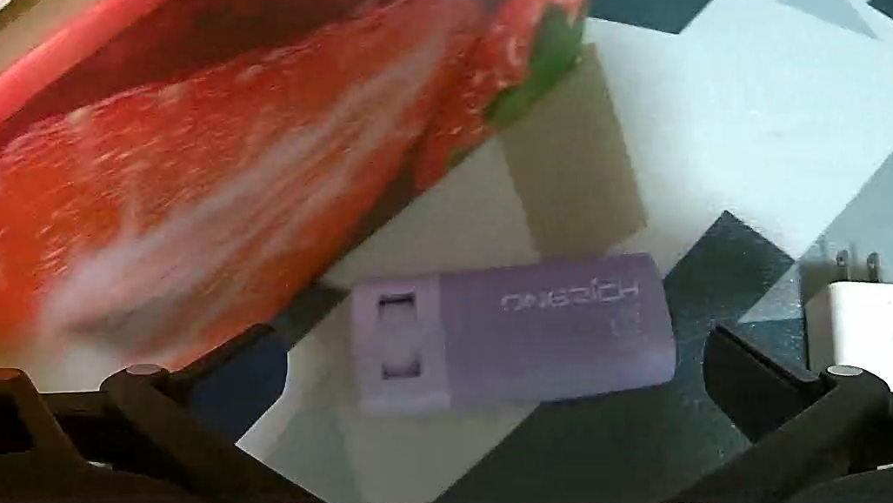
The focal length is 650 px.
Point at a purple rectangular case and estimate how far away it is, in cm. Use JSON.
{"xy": [557, 329], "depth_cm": 18.0}
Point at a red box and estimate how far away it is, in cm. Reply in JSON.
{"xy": [142, 132], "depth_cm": 10.7}
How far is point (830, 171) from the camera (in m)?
0.23
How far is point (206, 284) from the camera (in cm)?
15.2
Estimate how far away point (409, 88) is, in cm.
16.8
